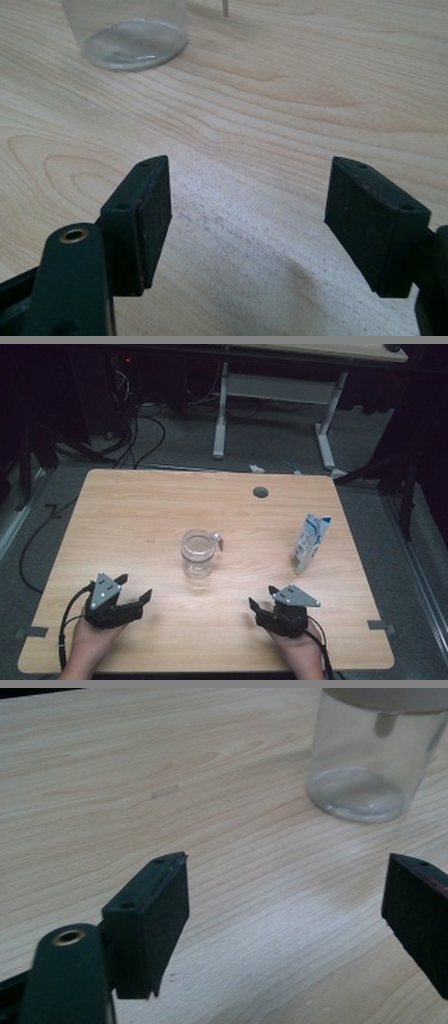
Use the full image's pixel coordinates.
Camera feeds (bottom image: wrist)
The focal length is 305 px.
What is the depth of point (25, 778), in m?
0.241
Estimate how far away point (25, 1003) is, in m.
0.047
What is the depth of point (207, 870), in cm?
17.8
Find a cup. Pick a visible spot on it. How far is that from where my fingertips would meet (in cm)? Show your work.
Where the fingertips would meet: pixel (283, 876), depth ≈ 11.4 cm
Cup: pixel (373, 754), depth ≈ 17.8 cm
Ahead = object depth - fingertip depth = 17.8 - 11.4 = 6.4 cm
Right of the fingertips ≈ 5.8 cm
Down from the fingertips ≈ -6.8 cm
Total distance = √(ahead² + right² + down²) = √(6.4² + 5.8² + (-6.8)²) = 11.0 cm
